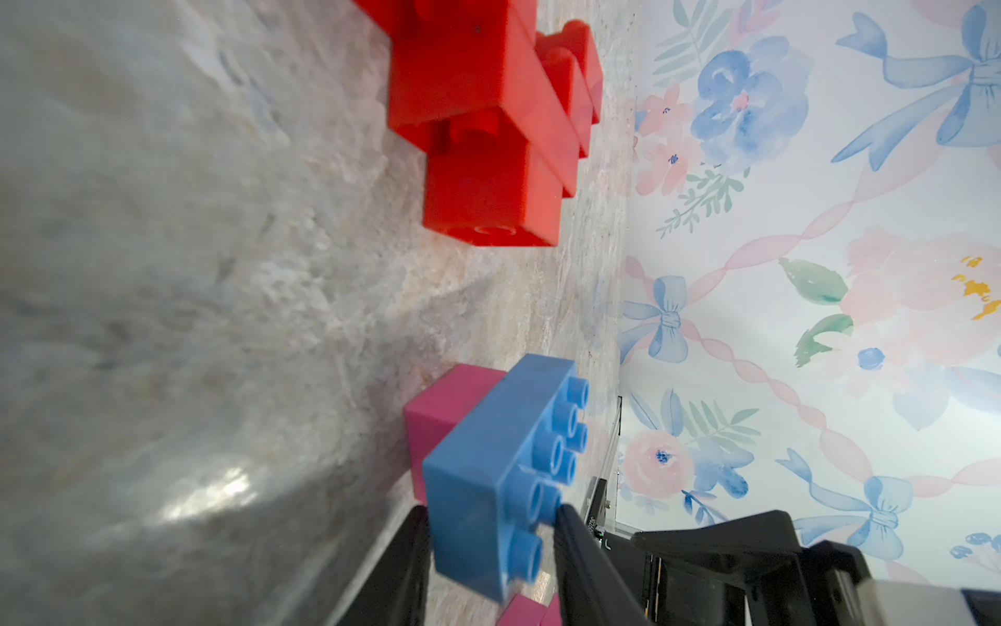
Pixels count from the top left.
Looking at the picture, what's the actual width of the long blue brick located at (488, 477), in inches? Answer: approximately 1.3 in
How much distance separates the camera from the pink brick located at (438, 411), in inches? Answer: approximately 3.7 in
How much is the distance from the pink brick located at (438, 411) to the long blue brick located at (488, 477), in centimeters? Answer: approximately 2.7 cm
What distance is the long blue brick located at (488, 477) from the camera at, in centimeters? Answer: approximately 7.3 cm
